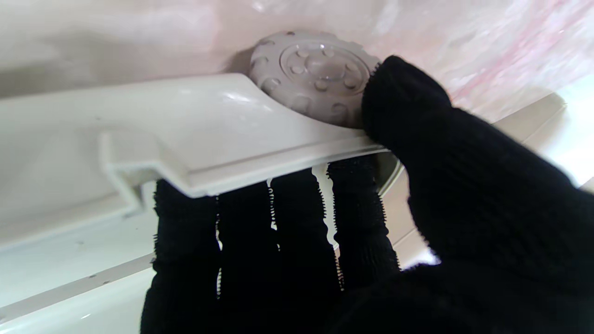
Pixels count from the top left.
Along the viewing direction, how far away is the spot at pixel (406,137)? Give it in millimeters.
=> Approximately 63 mm.
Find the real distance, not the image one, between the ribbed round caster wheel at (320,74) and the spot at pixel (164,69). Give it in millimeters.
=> Approximately 62 mm.
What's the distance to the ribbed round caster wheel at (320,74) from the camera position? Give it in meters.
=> Approximately 0.099 m.
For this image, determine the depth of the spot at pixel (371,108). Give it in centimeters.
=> Approximately 7.3 cm.
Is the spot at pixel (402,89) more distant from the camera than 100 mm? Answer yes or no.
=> No.
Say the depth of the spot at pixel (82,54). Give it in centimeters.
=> Approximately 8.3 cm.
